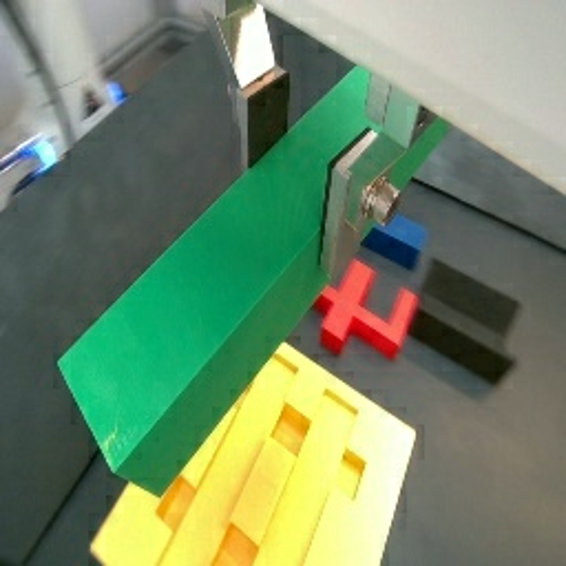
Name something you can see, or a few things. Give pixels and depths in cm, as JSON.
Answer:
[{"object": "red block", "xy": [365, 310], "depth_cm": 45.3}]

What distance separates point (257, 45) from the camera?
14.4 cm

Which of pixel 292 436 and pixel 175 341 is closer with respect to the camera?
pixel 175 341

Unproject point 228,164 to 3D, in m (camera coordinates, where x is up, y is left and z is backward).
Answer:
(0.142, 0.075, -0.542)

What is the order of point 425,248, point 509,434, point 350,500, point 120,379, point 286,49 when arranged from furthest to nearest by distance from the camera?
point 286,49, point 425,248, point 509,434, point 350,500, point 120,379

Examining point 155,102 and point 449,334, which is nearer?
point 449,334

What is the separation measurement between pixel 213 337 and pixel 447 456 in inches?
14.76

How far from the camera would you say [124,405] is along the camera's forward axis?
0.12 metres

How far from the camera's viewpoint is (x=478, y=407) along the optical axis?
1.384 feet

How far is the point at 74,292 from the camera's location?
0.39m

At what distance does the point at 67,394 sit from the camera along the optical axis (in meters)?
0.38

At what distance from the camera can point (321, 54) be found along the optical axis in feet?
2.14

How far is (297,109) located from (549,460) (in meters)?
0.55

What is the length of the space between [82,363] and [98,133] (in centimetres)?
36.6

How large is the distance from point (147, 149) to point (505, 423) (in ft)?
1.70

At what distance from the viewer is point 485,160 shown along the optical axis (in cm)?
56.1

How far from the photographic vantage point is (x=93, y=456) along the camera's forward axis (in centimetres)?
39.8

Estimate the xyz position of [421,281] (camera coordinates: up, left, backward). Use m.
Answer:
(0.004, -0.214, -0.511)
